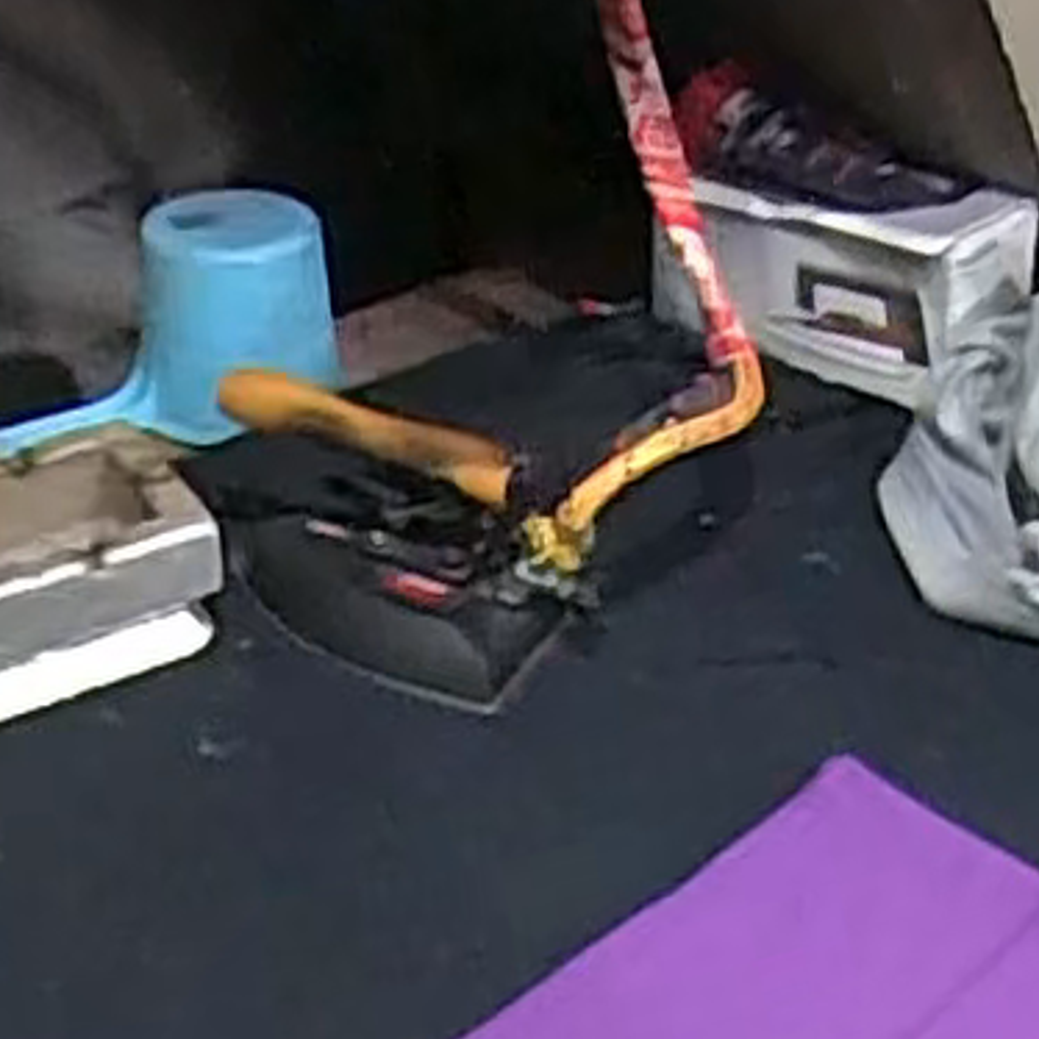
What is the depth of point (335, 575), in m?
0.950
